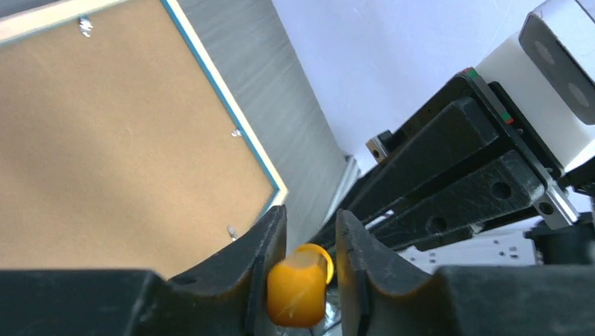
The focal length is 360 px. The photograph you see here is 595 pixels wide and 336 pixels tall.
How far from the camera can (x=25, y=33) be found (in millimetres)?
302

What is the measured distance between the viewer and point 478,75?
0.497 feet

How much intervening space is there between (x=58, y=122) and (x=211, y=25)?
0.262 meters

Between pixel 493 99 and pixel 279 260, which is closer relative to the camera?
pixel 279 260

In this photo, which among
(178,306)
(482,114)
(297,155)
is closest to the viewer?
(178,306)

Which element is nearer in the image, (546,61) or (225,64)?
(546,61)

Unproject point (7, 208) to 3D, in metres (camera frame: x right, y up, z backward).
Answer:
(-0.217, -0.030, -0.274)

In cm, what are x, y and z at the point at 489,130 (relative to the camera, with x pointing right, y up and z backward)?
(7.8, 1.5, -14.0)

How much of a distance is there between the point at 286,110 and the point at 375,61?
0.204 meters

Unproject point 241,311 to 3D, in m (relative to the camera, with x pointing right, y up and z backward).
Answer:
(-0.011, -0.029, -0.072)

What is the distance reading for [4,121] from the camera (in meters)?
0.281

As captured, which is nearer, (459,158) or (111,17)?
(459,158)

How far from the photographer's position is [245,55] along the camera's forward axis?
1.823 feet

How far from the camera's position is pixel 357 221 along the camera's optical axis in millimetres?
121

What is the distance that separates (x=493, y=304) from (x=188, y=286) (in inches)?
2.18

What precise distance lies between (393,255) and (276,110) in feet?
1.747

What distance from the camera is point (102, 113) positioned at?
0.345 m

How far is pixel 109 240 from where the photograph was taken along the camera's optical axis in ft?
1.090

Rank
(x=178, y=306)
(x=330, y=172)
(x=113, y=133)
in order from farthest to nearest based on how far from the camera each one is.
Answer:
(x=330, y=172)
(x=113, y=133)
(x=178, y=306)

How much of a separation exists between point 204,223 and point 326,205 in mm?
320

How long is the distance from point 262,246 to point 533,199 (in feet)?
0.353

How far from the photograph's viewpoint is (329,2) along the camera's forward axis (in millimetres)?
639

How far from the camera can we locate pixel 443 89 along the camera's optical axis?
6.23 inches
